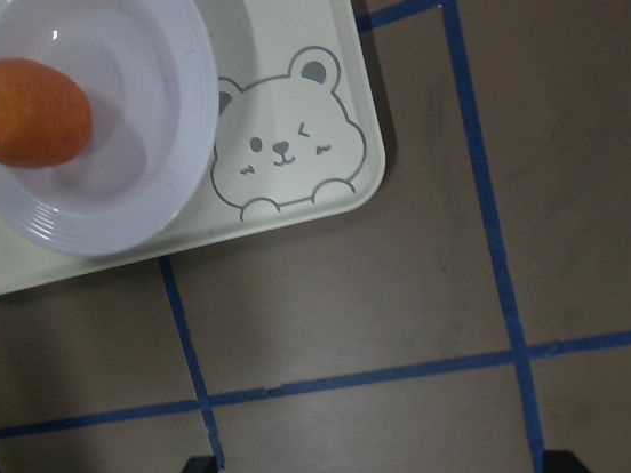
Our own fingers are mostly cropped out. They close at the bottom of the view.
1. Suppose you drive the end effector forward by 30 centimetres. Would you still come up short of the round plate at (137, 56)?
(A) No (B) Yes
A
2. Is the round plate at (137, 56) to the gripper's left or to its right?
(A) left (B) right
A
